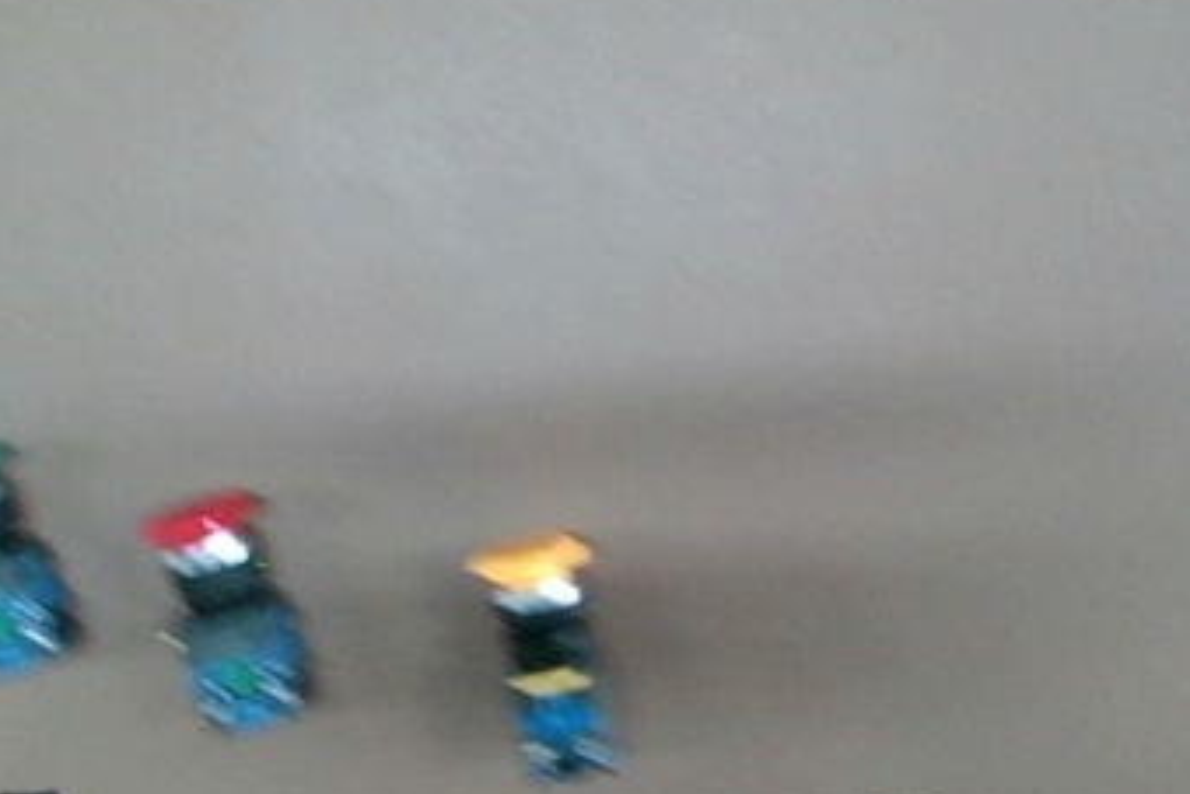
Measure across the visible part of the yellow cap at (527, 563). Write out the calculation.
Physical size ≈ 4.0 cm
Edges: (476, 576), (588, 548)
Size in pixels = sqrt((588 - 476)^2 + (576 - 548)^2) = 115 px
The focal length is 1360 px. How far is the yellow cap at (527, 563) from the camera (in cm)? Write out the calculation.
Depth = focal length * physical size / size in pixels = 1360 * 4.0 / 115 = 47.3 cm
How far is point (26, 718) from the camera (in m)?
0.49
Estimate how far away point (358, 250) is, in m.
0.48
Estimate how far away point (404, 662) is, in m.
0.49
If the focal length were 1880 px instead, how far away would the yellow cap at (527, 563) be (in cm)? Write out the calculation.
Depth = focal length * physical size / size in pixels = 1880 * 4.0 / 115 = 65.4 cm
